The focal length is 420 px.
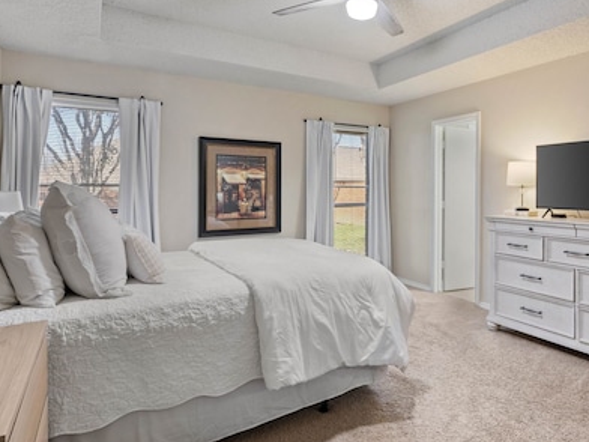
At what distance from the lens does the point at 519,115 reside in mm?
3788

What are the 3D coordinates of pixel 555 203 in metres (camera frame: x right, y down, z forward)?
(2.27, -0.15, 3.32)

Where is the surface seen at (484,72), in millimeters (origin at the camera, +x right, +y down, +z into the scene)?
(1930, -1503, 3877)

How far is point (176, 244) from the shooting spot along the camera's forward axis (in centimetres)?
457

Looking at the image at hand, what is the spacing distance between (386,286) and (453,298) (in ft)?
8.63

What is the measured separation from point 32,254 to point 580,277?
11.1ft

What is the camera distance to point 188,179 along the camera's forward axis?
180 inches

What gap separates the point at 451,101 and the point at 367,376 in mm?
3406

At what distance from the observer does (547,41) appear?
296cm

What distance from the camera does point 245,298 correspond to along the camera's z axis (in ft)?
7.13

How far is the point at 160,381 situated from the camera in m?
2.00

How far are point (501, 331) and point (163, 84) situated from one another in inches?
159

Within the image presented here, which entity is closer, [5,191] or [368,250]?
[5,191]

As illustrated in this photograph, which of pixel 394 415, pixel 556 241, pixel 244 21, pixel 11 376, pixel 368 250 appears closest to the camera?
pixel 11 376

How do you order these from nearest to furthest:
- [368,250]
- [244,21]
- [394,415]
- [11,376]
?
[11,376], [394,415], [244,21], [368,250]

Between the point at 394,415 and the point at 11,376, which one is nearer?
the point at 11,376

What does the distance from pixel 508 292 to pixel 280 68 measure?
120 inches

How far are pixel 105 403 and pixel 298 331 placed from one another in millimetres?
865

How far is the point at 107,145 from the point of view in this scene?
14.1ft

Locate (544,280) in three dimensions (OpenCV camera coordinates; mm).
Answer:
(2035, 484, 3144)

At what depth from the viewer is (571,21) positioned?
260 cm

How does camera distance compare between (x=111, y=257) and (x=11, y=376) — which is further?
(x=111, y=257)

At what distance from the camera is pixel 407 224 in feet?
18.0
